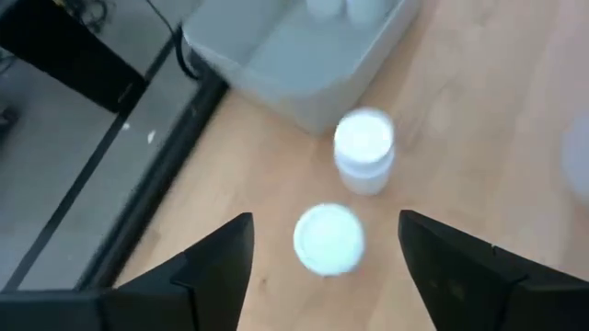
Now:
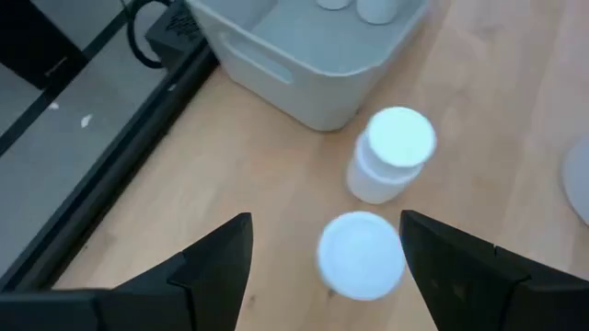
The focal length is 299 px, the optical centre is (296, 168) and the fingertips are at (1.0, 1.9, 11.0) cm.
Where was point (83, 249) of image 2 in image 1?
[138, 246]
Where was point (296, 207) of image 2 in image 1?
[299, 203]
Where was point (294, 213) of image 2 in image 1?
[296, 209]
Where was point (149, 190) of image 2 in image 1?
[183, 194]
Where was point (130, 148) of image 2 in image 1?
[167, 159]
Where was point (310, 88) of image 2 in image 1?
[295, 104]
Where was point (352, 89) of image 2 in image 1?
[331, 98]
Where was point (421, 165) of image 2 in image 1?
[385, 161]
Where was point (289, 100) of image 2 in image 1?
[283, 112]
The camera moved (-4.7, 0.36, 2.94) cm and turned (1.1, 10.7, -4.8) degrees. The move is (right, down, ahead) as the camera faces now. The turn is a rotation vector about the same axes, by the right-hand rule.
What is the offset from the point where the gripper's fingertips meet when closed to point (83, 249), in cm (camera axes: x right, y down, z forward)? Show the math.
Match in image 1: (138, 246)
Lens distortion: small
With the camera's turn undone = (138, 246) rotated by (-1.1, -10.7, 4.8) degrees = (49, 245)
Disparity in x = 49 - 83 = -34 px
Pixels from centre = 49 - 296 = -247 px
Depth = (focal length * move right - pixels from centre * move ahead) / disparity = (299 * (-4.7) - (-247) * 2.94) / (-34) = (-1405.3 - (-726.18)) / (-34) = -679.12 / (-34) = 20.0 cm
Right of the camera ≈ -14.5 cm
Down from the camera ≈ 5.5 cm
Offset = (right, down, depth) - fingertips = (-14.5, 5.5, 20.0) - (1.0, 1.9, 11.0) = (-15.5, 3.6, 9.0) cm
Between the fingers? no
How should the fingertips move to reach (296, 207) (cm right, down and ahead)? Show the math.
Match in image 1: (299, 203)
Lens distortion: small
With the camera's turn undone = (299, 203) rotated by (-1.1, -10.7, 4.8) degrees = (239, 207)
Disparity in x = 239 - 296 = -57 px
Pixels from centre = 239 - 296 = -57 px
Depth = (focal length * move right - pixels from centre * move ahead) / disparity = (299 * (-4.7) - (-57) * 2.94) / (-57) = (-1405.3 - (-167.58)) / (-57) = -1237.72 / (-57) = 21.7 cm
Right of the camera = (x - centre x) * depth / focal length = (296 - 296) * 21.7 / 299 = 0.0 cm
Down from the camera = (y - centre y) * depth / focal length = (207 - 168) * 21.7 / 299 = 2.8 cm
Offset = (right, down, depth) - fingertips = (0.0, 2.8, 21.7) - (1.0, 1.9, 11.0) = (-1.0, 0.9, 10.7) cm
Between the fingers? no
